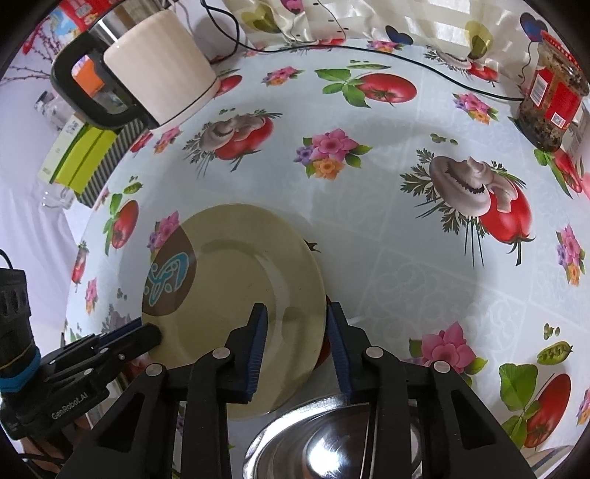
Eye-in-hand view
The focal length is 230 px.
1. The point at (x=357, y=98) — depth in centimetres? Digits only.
18.4
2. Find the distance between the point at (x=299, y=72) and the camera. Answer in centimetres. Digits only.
23.0
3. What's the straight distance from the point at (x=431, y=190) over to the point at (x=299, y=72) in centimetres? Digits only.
23.1
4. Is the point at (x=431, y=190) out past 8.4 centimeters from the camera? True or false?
True.
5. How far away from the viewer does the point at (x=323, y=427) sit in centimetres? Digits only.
10.9
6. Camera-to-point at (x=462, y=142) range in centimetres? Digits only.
13.9
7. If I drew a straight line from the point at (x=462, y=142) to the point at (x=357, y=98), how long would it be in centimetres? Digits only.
11.1
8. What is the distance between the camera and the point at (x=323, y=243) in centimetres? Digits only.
14.7
